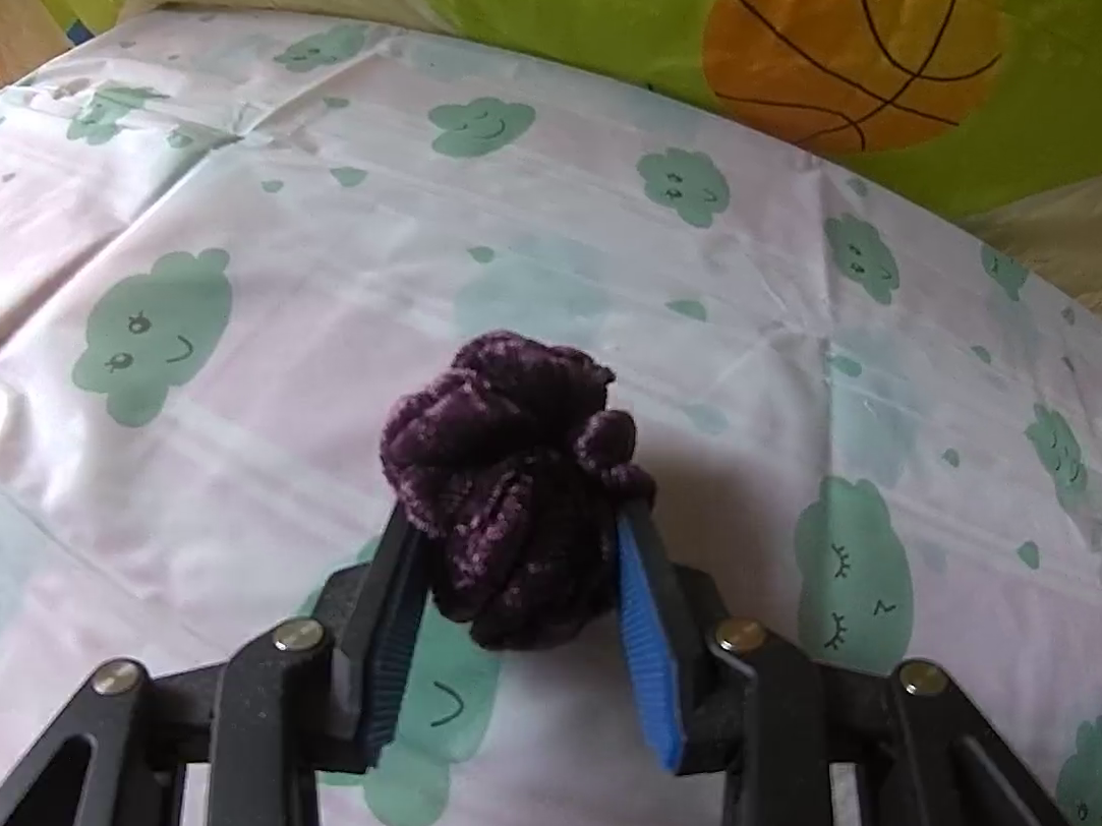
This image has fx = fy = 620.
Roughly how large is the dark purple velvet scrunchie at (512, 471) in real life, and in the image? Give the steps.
Physical size: about 6.1 cm
Opposite edges: (467, 342), (580, 631)
Size in the image = sqrt((580 - 467)^2 + (631 - 342)^2) = 310 px
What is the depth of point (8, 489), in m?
0.119
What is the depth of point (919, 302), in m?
0.245
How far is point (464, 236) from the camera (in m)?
0.212
